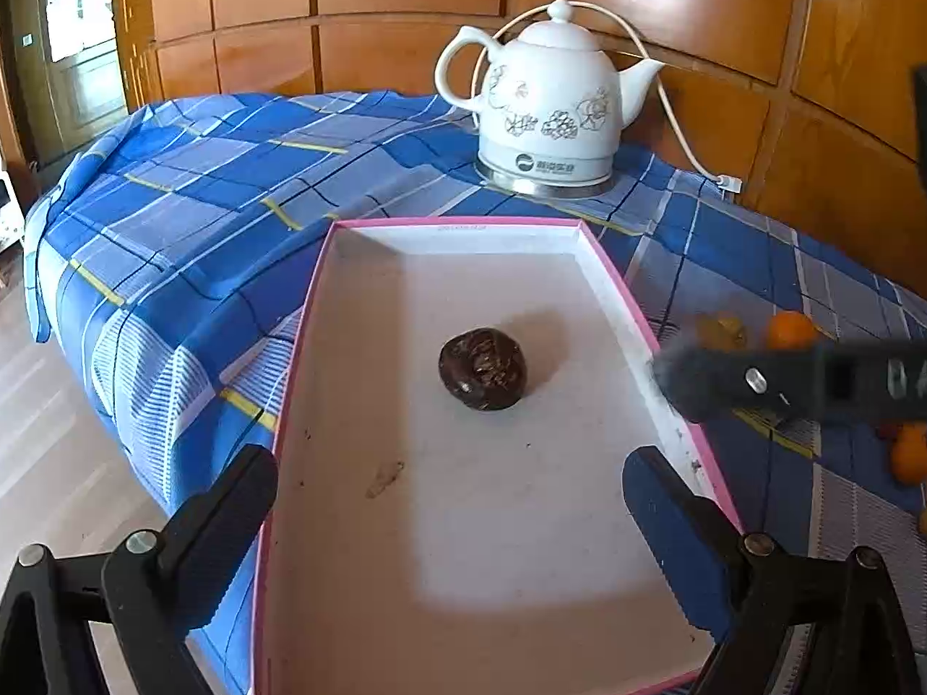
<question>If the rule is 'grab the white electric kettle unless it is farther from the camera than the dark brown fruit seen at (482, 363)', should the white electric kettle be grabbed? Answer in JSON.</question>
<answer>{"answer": "no"}</answer>
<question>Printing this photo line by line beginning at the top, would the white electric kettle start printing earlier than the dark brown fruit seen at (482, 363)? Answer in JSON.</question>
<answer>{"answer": "yes"}</answer>
